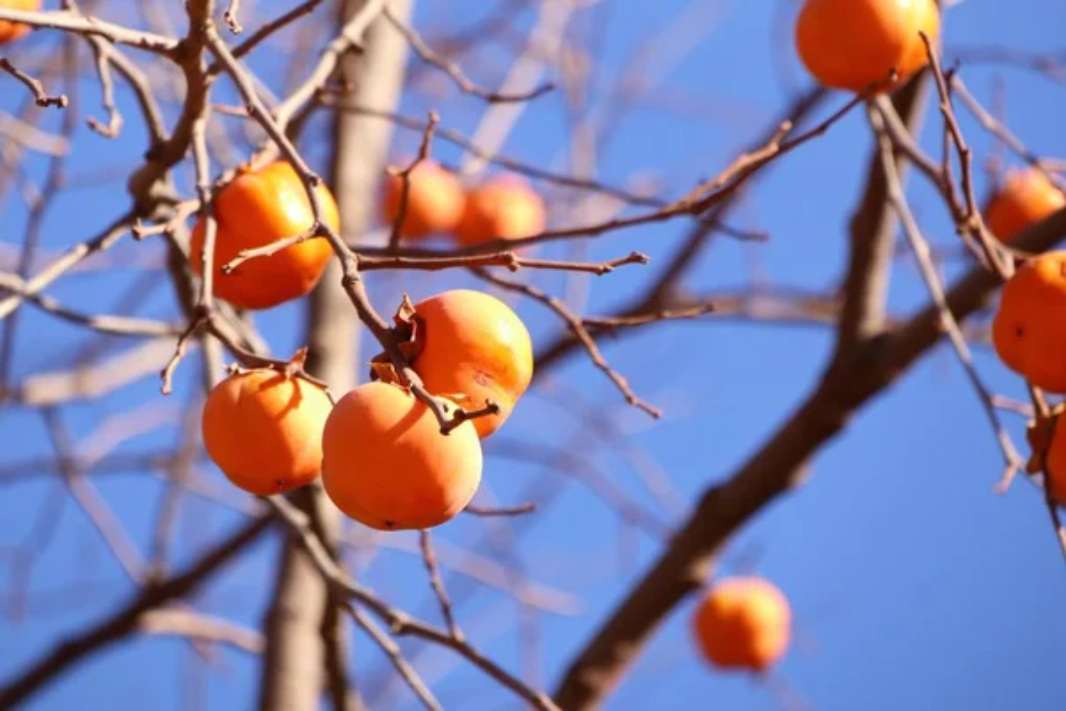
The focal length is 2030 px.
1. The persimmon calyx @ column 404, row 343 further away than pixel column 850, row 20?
no
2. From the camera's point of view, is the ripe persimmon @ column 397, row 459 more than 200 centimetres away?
no
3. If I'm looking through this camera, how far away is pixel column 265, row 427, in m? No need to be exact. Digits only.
0.92
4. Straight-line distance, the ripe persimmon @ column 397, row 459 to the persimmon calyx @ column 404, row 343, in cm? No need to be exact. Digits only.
7
